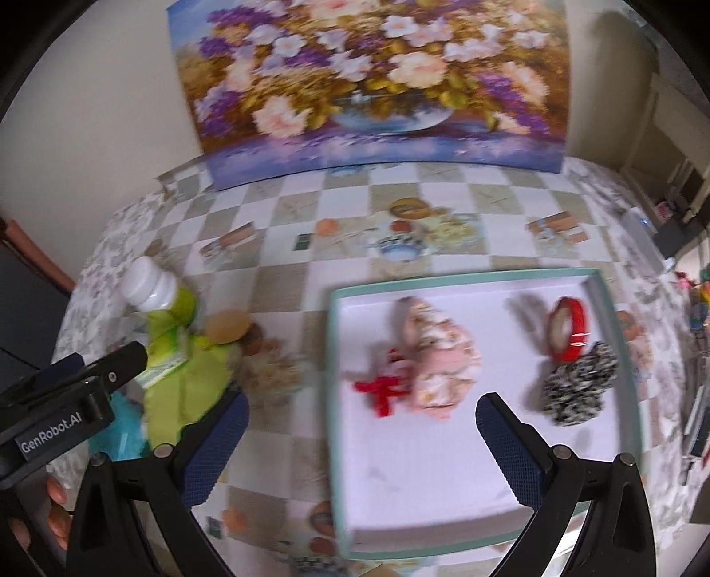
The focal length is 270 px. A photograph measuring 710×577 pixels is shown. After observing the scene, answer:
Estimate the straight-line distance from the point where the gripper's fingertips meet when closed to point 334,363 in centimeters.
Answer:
9.4

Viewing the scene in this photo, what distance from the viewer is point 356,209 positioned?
1.052ft

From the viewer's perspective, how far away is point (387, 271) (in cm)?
27.6

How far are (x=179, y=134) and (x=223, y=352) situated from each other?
497 millimetres

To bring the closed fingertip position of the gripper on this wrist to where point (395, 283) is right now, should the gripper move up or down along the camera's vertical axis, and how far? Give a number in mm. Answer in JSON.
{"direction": "up", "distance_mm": 62}

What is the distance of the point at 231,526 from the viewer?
183 millimetres

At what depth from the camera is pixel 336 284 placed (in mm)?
279

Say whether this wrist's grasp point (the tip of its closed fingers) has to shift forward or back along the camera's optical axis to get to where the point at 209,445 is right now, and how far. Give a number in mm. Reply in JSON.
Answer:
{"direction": "back", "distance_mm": 59}

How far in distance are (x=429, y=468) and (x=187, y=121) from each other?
0.67m

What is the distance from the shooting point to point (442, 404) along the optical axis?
0.640 ft

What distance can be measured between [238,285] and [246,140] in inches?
9.25

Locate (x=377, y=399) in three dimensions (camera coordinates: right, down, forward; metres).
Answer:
(0.014, 0.067, 0.205)

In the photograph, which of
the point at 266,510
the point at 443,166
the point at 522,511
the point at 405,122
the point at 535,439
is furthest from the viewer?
the point at 443,166

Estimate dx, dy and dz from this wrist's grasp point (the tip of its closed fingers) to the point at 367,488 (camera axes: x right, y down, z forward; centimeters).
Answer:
(0.6, 10.7, 6.0)

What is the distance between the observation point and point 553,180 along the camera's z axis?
30.6cm

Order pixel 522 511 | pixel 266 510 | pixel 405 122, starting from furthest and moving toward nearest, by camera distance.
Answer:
pixel 405 122
pixel 266 510
pixel 522 511

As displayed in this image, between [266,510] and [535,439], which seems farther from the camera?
[266,510]

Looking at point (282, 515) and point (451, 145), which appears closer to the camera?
point (282, 515)

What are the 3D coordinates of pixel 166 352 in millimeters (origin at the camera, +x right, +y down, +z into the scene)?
(-178, 37, 204)

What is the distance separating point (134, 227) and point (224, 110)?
34.7cm

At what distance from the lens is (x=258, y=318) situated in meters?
0.28

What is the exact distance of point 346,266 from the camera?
0.29 meters

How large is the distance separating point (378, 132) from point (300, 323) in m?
0.28

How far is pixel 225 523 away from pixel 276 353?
19.1cm

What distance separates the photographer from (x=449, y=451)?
194mm

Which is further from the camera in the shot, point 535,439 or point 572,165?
point 572,165

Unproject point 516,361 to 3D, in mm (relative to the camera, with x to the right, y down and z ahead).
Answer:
(142, 45, 215)
